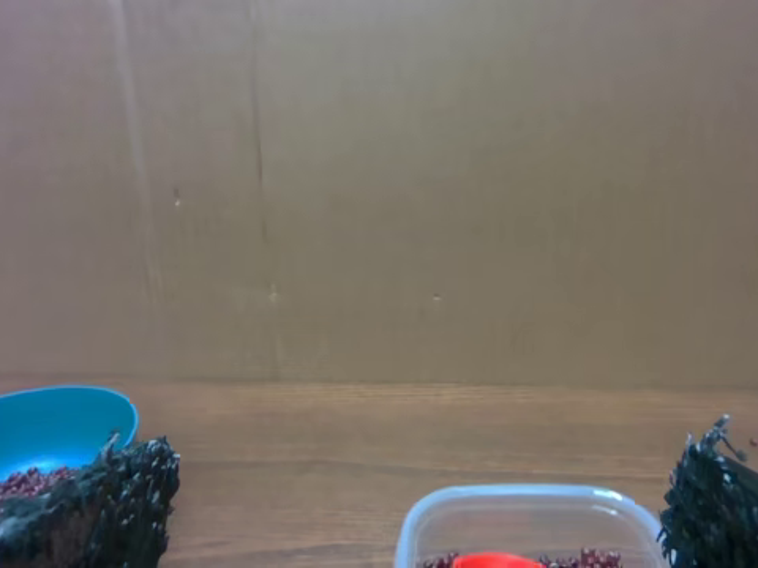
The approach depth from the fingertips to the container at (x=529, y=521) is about 7 inches.
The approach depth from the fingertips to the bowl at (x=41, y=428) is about 9 inches.
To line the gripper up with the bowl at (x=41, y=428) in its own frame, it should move 12 inches left and 8 inches down.
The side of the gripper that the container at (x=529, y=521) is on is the right.
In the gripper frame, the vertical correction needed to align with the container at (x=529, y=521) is 8 inches down.
